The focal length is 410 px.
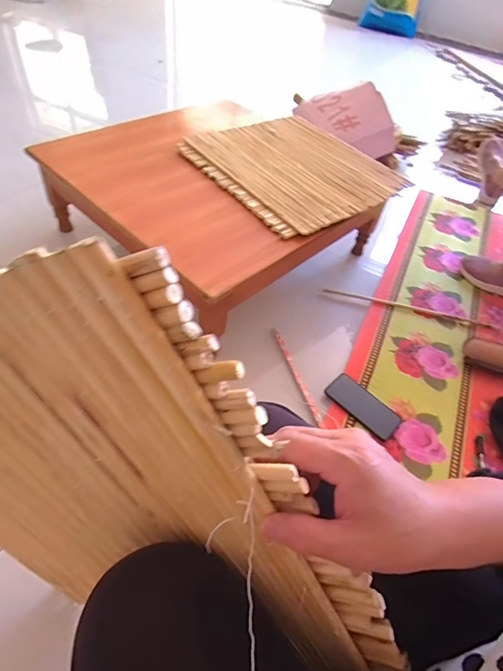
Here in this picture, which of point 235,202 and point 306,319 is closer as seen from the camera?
point 235,202

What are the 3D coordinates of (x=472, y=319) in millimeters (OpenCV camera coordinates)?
(604, -45, 1114)

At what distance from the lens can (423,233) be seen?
1.351 meters

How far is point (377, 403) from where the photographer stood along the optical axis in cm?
88.1

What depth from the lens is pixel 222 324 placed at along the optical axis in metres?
0.855

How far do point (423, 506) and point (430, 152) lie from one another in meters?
1.879

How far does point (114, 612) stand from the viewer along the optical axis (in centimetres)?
26.5

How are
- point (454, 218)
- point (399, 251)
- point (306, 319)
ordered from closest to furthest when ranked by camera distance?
point (306, 319) < point (399, 251) < point (454, 218)

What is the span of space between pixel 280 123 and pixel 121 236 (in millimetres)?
606

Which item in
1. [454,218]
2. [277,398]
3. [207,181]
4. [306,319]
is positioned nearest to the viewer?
[277,398]

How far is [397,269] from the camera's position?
4.003 ft

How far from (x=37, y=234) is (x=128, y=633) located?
113.5 centimetres

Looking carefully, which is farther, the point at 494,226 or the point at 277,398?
the point at 494,226

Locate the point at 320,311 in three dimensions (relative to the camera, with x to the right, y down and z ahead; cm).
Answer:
(18.8, -6.6, 111.3)

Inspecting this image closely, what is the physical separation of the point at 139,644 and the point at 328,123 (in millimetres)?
1581

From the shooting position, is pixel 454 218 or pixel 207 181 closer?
pixel 207 181

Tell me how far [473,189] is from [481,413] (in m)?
1.075

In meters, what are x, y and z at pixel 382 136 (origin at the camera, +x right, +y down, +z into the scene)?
(0.479, -0.727, 1.493)

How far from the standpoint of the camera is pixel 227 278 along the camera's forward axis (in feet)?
2.571

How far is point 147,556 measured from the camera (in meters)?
0.291

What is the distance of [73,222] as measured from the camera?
117.3 cm

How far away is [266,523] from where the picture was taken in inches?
9.53

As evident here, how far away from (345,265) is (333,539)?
1.207m
